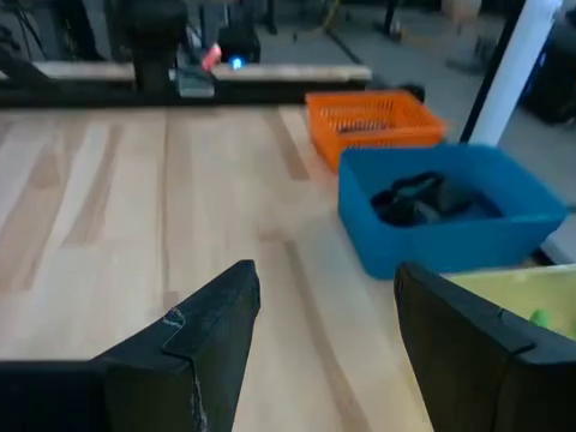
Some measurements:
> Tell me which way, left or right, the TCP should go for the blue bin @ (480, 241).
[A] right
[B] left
A
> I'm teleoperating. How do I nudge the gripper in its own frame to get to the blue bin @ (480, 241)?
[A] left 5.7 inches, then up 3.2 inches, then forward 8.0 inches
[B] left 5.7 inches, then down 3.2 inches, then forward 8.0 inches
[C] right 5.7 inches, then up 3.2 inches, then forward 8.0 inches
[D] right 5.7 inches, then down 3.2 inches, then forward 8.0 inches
D
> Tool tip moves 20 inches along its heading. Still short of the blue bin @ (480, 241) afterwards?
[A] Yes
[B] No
B
